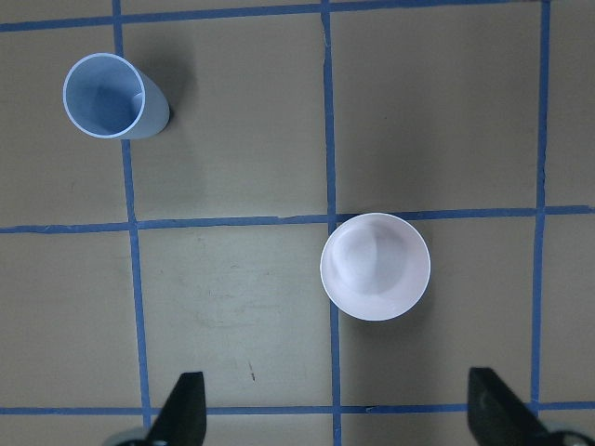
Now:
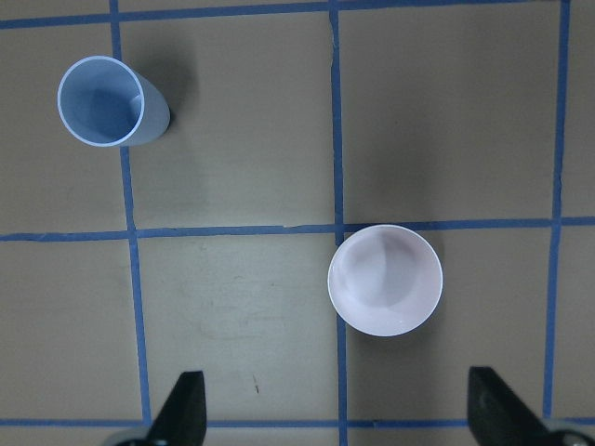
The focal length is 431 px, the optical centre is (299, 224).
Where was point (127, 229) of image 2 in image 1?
[128, 220]
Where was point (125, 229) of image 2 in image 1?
[126, 220]
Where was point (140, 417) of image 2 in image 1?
[140, 405]
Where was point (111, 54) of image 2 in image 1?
[114, 52]
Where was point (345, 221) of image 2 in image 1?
[337, 211]
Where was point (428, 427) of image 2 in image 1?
[419, 413]
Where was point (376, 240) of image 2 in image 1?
[368, 229]
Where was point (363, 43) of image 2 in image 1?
[352, 41]
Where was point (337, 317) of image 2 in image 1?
[331, 304]
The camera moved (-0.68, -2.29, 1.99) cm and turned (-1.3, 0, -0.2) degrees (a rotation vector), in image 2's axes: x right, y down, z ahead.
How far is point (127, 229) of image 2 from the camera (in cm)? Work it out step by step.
Match in image 1: (128, 220)
Lens distortion: small
With the camera's turn undone = (128, 220) rotated by (1.3, 0, 0.2) degrees = (128, 210)
Disparity in y = 210 − 229 = -19 px
Pixels from centre = 210 − 224 = -14 px
Depth = (focal length × move down − pixels from centre × move ahead) ÷ disparity = (431 × (-2.29) − (-14) × 1.99) ÷ (-19) = (-986.99 − (-27.86)) ÷ (-19) = -959.13 ÷ (-19) = 50.5 cm
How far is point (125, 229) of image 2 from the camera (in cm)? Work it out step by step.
Match in image 1: (126, 220)
Lens distortion: small
With the camera's turn undone = (126, 220) rotated by (1.3, 0, 0.2) degrees = (126, 210)
Disparity in y = 210 − 229 = -19 px
Pixels from centre = 210 − 224 = -14 px
Depth = (focal length × move down − pixels from centre × move ahead) ÷ disparity = (431 × (-2.29) − (-14) × 1.99) ÷ (-19) = (-986.99 − (-27.86)) ÷ (-19) = -959.13 ÷ (-19) = 50.5 cm
